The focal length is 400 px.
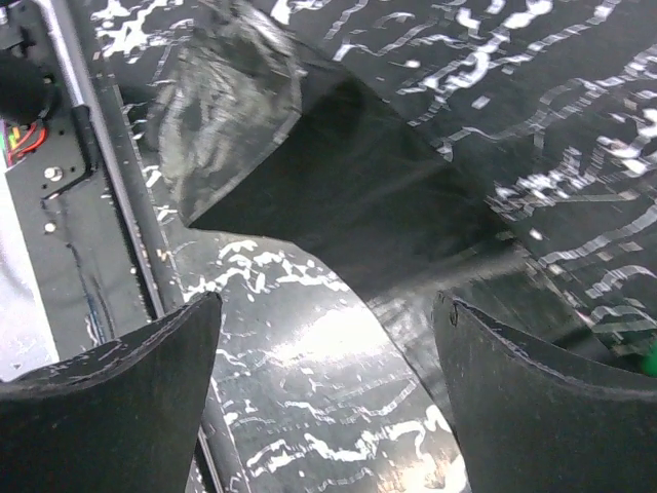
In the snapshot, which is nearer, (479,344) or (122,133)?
(479,344)

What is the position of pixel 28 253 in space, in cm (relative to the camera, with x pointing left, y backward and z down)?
(31.8, -41.5, 0.2)

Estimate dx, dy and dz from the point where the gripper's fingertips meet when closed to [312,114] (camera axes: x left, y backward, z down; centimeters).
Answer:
(0.7, -2.1, -7.7)

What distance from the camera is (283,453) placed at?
1.103ft

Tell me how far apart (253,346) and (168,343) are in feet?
0.828

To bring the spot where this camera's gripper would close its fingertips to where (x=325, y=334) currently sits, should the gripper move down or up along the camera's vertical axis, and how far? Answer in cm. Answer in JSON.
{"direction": "down", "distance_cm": 4.8}

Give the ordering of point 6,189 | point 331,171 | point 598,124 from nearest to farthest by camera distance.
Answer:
point 331,171
point 598,124
point 6,189

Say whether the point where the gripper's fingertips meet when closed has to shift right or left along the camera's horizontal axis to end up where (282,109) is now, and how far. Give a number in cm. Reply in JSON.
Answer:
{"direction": "left", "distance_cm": 1.9}

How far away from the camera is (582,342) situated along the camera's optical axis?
0.889 ft

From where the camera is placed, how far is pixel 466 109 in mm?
292

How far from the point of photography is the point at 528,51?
0.280m

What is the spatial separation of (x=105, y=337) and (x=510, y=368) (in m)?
0.401

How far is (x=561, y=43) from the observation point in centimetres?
27.4

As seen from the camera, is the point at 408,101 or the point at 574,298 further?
the point at 408,101

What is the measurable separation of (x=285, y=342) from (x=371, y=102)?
8.58 inches

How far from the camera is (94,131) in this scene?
0.395 metres

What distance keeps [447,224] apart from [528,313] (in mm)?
84

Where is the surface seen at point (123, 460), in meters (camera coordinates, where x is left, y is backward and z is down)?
(0.041, -0.079, 0.042)

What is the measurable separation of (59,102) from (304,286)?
0.313m

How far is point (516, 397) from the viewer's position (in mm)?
83

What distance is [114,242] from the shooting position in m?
0.385

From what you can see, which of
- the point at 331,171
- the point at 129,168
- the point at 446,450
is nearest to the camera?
the point at 331,171

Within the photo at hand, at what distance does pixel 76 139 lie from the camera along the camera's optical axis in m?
0.390

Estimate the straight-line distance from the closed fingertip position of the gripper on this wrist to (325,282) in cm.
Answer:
17.6

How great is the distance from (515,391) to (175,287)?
0.342 m

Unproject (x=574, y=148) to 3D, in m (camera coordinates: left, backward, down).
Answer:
(-0.165, -0.272, -0.070)

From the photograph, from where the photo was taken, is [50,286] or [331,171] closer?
[331,171]
